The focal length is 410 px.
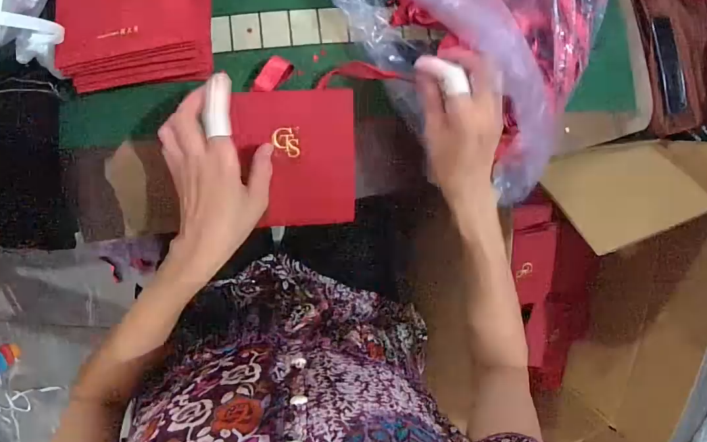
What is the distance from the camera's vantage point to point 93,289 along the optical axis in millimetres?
830

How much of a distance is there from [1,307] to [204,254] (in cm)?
89.5

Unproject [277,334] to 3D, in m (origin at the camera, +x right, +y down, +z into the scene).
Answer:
(-0.069, 0.110, 0.377)

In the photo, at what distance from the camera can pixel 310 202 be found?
0.411 meters

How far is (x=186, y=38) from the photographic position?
31.2 centimetres

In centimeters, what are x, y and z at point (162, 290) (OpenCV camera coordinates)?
(-16.5, 6.6, 32.7)

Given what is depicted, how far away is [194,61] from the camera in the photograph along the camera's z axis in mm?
335

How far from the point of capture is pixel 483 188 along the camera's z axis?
35.7cm

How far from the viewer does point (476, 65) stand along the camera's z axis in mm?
326

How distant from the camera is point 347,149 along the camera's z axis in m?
0.409

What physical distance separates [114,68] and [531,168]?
447 millimetres

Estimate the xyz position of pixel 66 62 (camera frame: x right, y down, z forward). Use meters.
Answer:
(-0.262, -0.145, 0.285)

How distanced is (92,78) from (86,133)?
0.232 feet

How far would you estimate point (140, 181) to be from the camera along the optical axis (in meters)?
0.384

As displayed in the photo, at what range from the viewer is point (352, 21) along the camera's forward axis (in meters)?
0.379

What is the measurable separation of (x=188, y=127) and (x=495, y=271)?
1.041 ft
